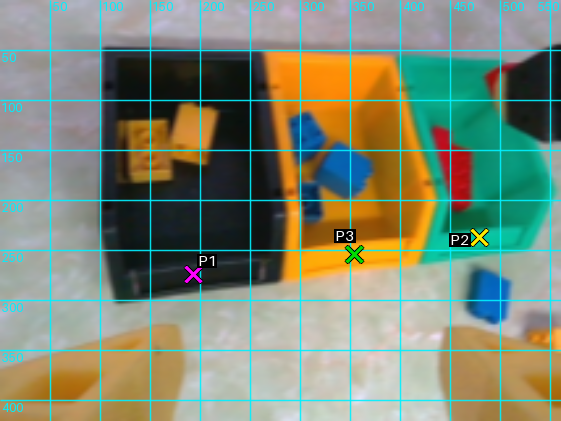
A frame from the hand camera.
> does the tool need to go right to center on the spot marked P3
yes
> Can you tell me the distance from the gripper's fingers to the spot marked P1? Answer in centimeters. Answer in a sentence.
The separation between the fingertips and the spot marked P1 measures 22.6 centimeters.
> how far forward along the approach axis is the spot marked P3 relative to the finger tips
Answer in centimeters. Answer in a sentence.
To be level with the spot marked P3, the gripper must still advance 20.3 centimeters.
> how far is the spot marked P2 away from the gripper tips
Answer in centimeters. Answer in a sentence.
The gap between the jaw tips and the spot marked P2 is about 31.9 centimeters.
